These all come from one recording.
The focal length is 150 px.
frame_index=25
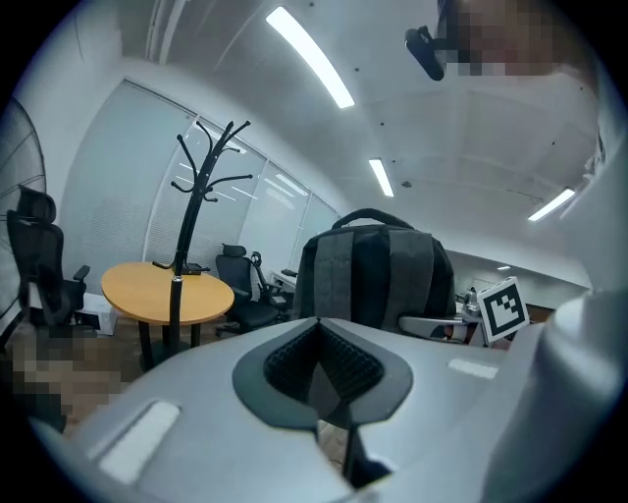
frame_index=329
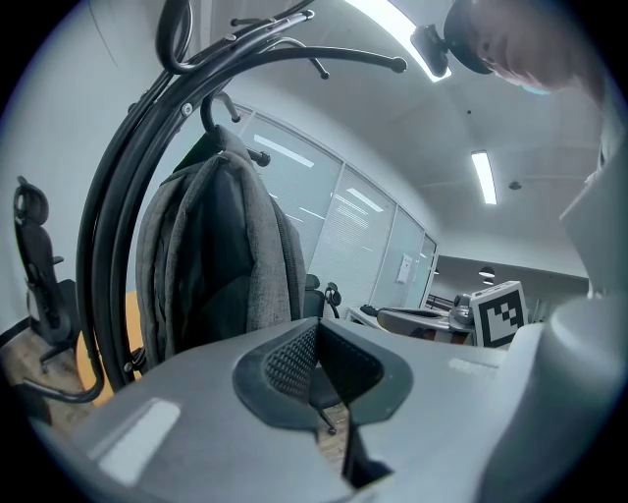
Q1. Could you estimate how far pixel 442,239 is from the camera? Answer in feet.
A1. 9.6 ft

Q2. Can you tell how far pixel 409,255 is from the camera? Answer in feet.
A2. 7.5 ft

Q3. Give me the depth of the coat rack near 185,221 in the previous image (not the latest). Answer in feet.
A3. 1.6 ft

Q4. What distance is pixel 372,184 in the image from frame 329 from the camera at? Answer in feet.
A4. 5.7 ft

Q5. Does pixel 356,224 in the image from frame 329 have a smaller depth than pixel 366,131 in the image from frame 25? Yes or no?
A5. yes

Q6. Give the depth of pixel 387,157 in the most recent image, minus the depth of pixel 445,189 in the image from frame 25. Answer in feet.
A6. -3.0 ft

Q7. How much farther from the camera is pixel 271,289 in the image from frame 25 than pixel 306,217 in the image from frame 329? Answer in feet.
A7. 1.1 ft

